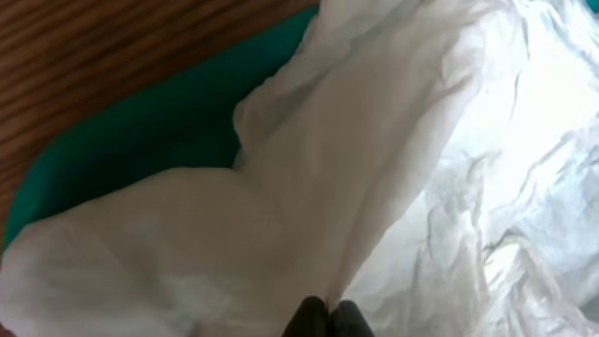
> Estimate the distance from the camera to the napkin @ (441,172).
3.7 inches
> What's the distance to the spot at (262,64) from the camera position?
4.0 inches
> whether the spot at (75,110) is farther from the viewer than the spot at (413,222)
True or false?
True
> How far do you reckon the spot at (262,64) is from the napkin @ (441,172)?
1.8 inches
